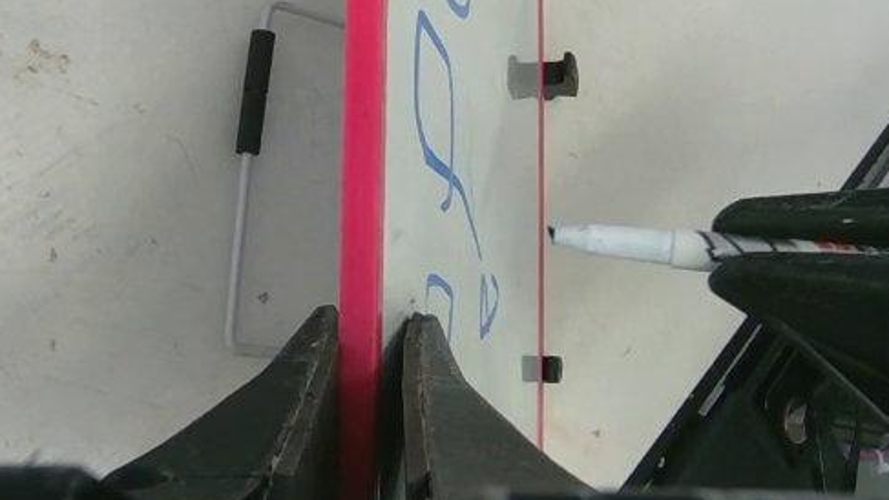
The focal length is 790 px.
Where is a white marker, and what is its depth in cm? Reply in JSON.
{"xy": [681, 249], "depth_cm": 19.2}
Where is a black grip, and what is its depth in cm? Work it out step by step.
Pixel: (261, 39)
Edges: (247, 152), (263, 30)
Size in pixels = sqrt((263 - 247)^2 + (152 - 30)^2) = 123 px
True size: about 5.2 cm
Distance = focal length * true size / size in pixels = 790 * 5.2 / 123 = 33.4 cm
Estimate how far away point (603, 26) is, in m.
0.455
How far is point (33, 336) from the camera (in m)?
0.289
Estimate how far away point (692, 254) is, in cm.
19.1
